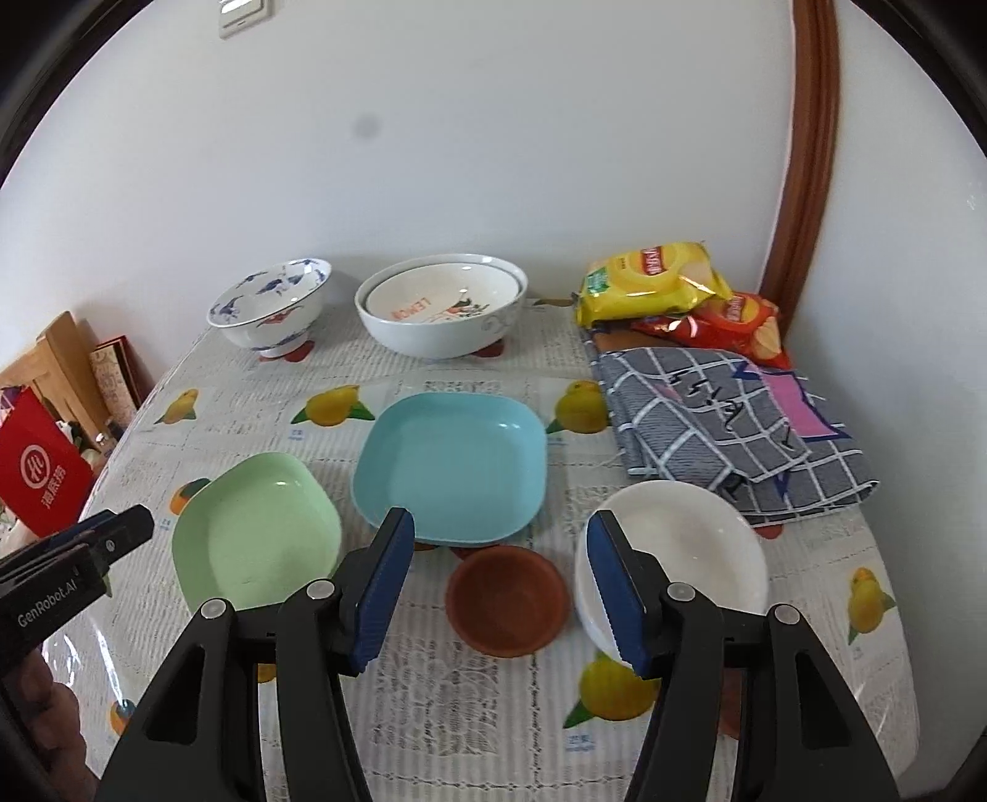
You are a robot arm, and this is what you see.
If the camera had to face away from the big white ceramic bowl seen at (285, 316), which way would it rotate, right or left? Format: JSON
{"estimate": "right"}

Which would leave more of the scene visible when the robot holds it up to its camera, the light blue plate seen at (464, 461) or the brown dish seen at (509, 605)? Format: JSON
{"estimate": "the brown dish"}

